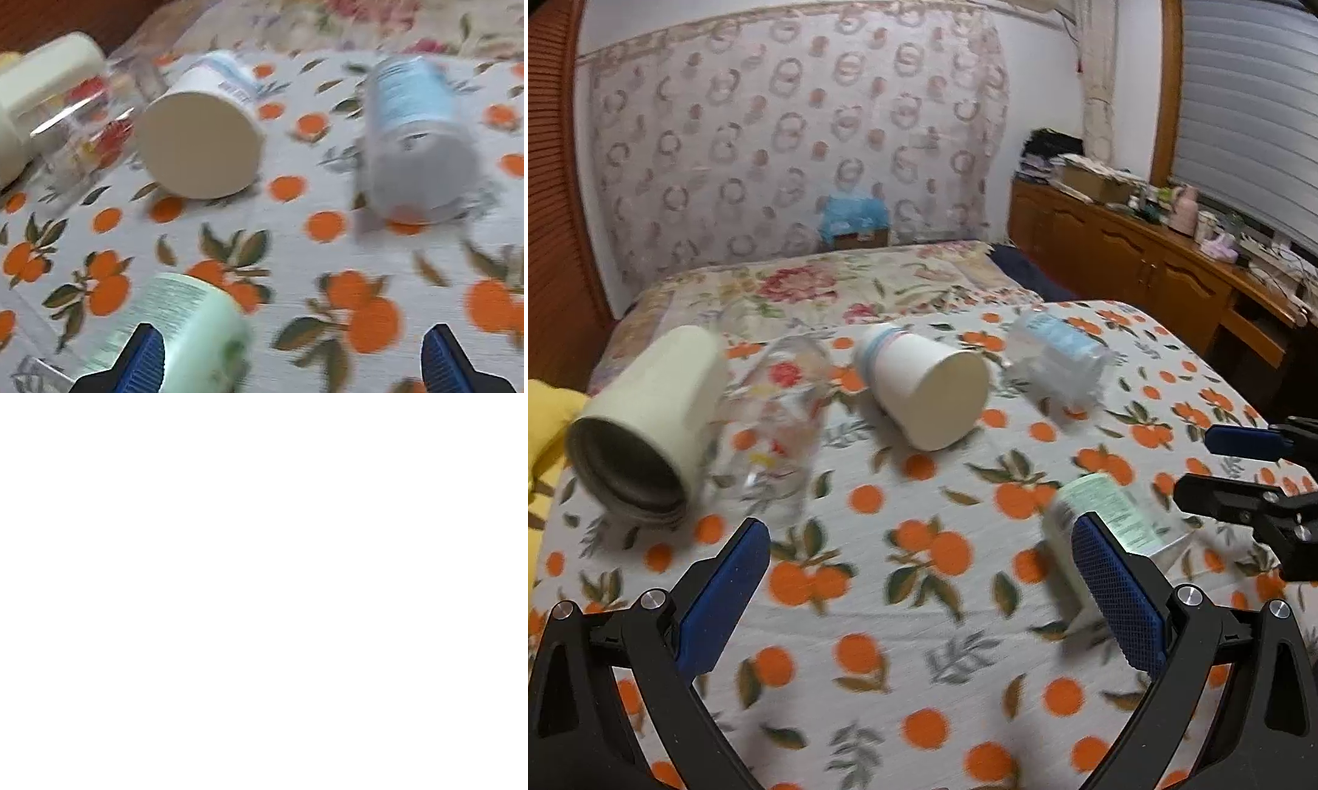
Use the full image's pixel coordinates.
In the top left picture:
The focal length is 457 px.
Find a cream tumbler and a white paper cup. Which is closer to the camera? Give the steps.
Cream tumbler: at (22, 108), depth ≈ 29.0 cm
White paper cup: at (203, 137), depth ≈ 23.8 cm
Compare the depths: 23.8 < 29.0
Closer: white paper cup
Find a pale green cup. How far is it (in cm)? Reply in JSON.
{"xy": [193, 371], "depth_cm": 14.6}
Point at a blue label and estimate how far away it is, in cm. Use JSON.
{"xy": [413, 92], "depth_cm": 21.2}
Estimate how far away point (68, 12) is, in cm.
99.4
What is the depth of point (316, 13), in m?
1.094
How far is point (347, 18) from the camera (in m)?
1.057
